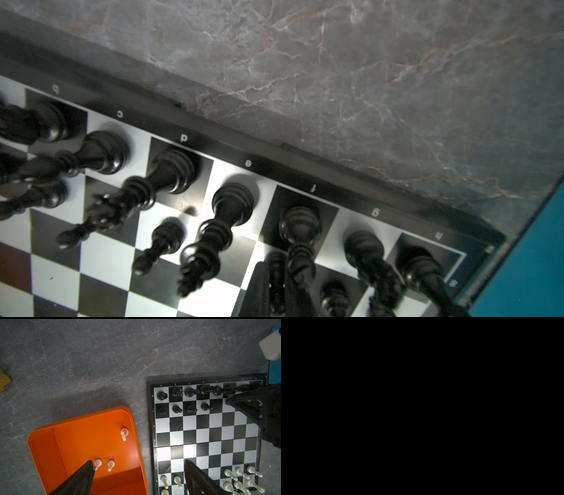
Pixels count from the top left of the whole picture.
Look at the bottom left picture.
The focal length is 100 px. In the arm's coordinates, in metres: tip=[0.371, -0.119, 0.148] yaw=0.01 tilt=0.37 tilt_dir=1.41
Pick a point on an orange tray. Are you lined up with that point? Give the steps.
Orange tray: pixel (45, 448)
Where the gripper would land: (135, 433)
Gap right in the picture ≈ -0.178 m
Gap up in the picture ≈ -0.032 m
Picture right, in the arm's axes = (cos(yaw), sin(yaw)) = (cos(0.01), sin(0.01)) = (1.000, 0.010)
Picture up, in the arm's axes = (-sin(yaw), cos(yaw)) = (-0.010, 1.000)
Move = gap right × picture right + gap up × picture up = -0.178 × (1.000, 0.010) + (-0.032) × (-0.010, 1.000) = (-0.178, -0.034) m
Target = tip + move = (0.371, -0.119) + (-0.178, -0.034) = (0.193, -0.153) m
Distance to move = √((-0.178)² + (-0.034)²) = 0.181 m
Lined up (within 0.02 m)? 0.181 ≥ 0.02, so no
